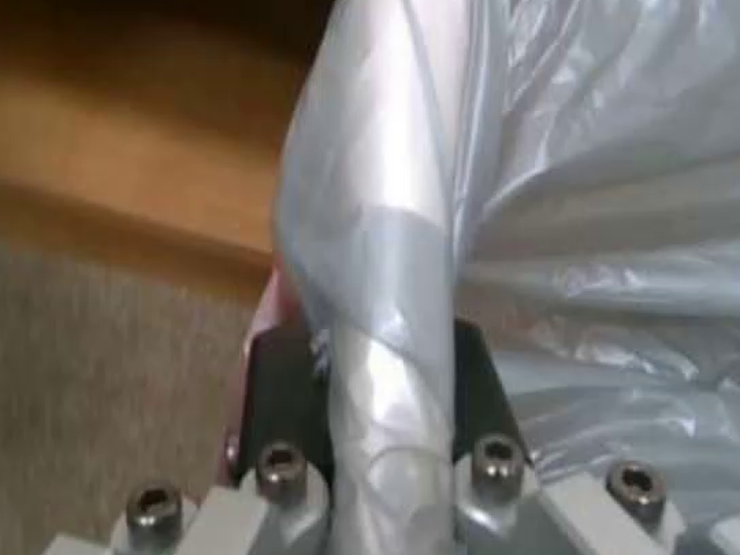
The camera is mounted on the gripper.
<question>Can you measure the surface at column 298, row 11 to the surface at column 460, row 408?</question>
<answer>61.8 centimetres</answer>
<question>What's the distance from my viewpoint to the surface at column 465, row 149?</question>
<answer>12.1 centimetres</answer>
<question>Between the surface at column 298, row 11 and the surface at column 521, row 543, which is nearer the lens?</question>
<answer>the surface at column 521, row 543</answer>
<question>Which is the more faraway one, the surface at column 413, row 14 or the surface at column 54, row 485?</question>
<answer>the surface at column 54, row 485</answer>
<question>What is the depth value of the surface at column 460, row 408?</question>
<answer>11.4 centimetres</answer>
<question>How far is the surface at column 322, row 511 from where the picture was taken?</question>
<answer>9.8 centimetres</answer>
